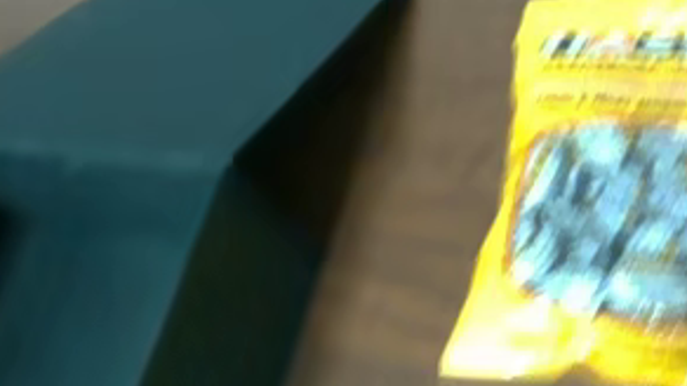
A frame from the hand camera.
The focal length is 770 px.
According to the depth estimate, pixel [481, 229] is 30.1 centimetres from the camera.
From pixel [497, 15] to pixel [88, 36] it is 20.5 centimetres.
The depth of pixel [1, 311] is 38.8 centimetres.
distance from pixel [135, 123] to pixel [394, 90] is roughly 11.8 centimetres
